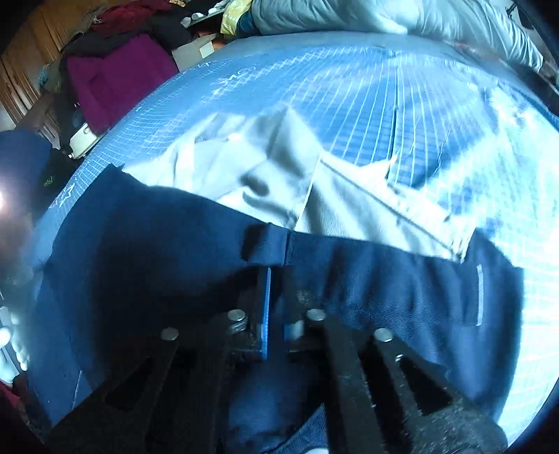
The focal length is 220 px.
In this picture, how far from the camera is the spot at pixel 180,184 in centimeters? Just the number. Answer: 21
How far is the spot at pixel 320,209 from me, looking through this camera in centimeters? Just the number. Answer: 15
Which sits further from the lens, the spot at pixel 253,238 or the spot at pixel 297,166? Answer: spot at pixel 297,166
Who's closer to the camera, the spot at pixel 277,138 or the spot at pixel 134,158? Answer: spot at pixel 277,138
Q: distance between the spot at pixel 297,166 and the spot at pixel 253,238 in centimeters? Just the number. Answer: 7
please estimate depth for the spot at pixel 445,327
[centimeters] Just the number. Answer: 9
